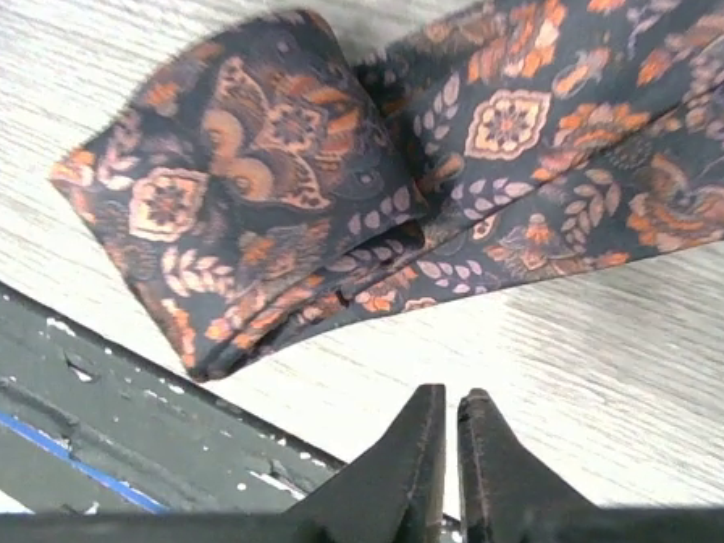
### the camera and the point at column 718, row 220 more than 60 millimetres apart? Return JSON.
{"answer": true}

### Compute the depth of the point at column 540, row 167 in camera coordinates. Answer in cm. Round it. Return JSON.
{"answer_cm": 17}

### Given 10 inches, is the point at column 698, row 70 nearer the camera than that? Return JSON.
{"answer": true}

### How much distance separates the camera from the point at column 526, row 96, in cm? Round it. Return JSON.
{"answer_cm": 16}

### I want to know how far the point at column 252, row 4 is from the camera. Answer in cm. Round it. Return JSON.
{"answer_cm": 20}

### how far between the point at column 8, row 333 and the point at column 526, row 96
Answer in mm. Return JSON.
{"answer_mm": 232}

